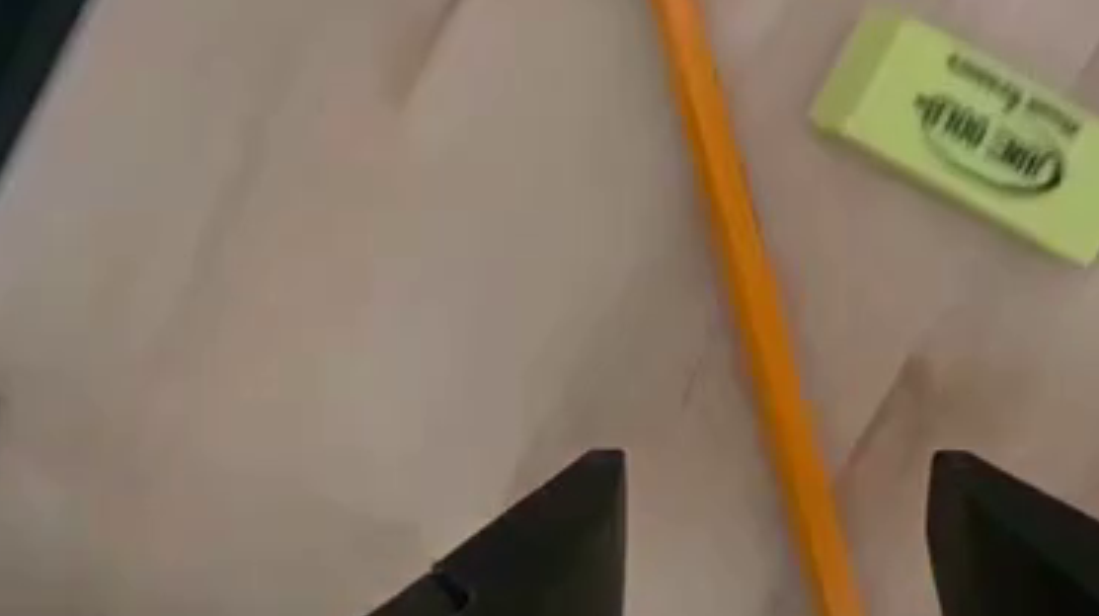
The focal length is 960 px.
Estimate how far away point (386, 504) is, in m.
0.161
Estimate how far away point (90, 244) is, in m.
0.162
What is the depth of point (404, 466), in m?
0.160
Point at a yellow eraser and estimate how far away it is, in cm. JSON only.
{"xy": [984, 137], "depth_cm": 14.7}
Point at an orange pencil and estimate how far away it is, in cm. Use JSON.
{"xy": [750, 347], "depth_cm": 15.2}
